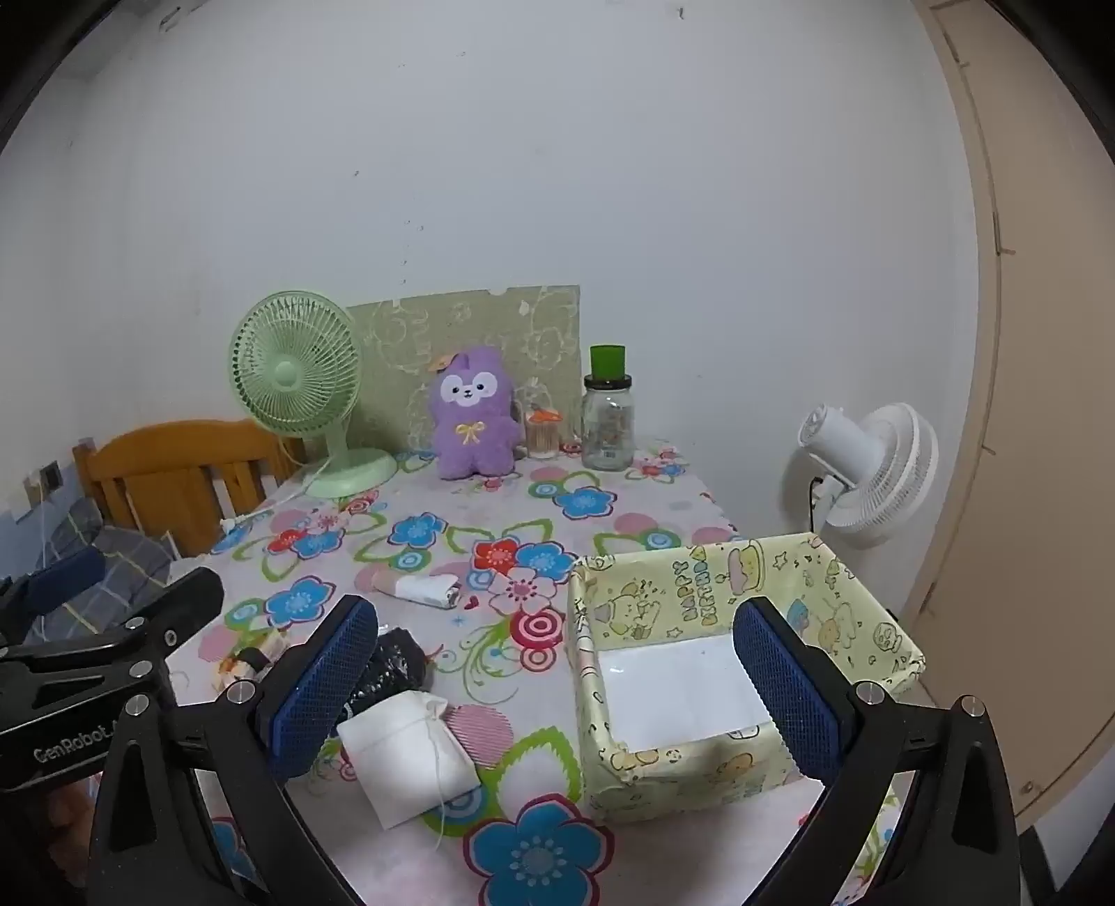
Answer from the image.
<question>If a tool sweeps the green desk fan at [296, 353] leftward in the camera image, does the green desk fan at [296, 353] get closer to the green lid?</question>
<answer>no</answer>
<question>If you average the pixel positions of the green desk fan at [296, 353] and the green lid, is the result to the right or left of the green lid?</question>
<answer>left</answer>
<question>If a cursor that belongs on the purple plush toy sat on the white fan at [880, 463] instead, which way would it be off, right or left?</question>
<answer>right</answer>
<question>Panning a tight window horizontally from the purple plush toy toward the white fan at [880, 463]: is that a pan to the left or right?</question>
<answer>right</answer>
